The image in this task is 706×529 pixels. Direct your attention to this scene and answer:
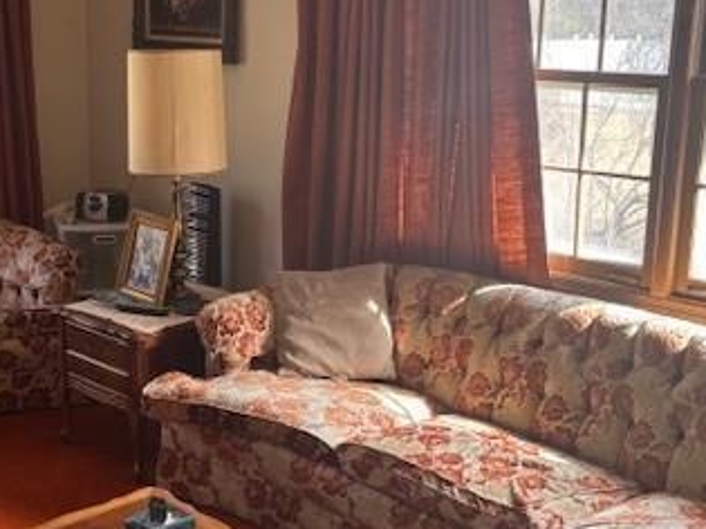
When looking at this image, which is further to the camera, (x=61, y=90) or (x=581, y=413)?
(x=61, y=90)

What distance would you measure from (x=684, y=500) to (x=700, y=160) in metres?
1.05

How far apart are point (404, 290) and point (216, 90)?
94 cm

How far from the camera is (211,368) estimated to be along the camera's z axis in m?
3.53

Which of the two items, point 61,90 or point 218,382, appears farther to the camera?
point 61,90

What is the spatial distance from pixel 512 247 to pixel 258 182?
1289 millimetres

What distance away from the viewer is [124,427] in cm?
412

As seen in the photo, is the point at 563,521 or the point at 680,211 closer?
the point at 563,521

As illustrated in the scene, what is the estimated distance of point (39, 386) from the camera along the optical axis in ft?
13.9

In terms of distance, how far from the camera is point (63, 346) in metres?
3.86

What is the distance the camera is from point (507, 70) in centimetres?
343

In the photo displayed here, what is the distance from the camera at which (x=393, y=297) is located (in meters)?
3.64

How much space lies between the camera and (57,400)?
429 centimetres

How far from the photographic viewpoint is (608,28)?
3408 mm

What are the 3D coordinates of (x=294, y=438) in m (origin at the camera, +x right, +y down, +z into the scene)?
(-0.17, 0.51, 3.09)

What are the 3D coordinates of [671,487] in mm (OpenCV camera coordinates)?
(825, 582, 2870)

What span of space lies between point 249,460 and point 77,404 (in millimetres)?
1319

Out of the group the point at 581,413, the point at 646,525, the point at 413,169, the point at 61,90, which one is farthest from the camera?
the point at 61,90

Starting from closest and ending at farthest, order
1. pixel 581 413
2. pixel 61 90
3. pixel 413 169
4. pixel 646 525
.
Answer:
pixel 646 525, pixel 581 413, pixel 413 169, pixel 61 90

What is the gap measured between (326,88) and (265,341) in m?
0.98

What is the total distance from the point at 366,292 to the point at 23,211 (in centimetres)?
203

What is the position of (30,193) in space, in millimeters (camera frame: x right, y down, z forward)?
(-1518, -332, 4824)

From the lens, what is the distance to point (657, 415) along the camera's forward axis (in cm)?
294
